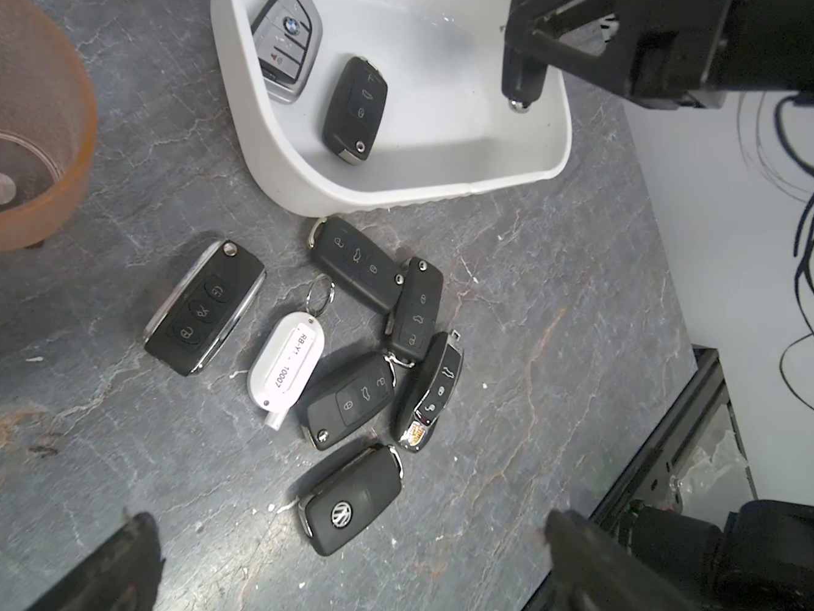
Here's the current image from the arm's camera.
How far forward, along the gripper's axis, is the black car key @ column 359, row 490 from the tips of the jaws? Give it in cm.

9.9 cm

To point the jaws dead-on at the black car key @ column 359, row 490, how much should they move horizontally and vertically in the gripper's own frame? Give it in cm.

0.4 cm right, 10.9 cm down

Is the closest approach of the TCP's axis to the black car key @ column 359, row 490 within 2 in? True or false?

false

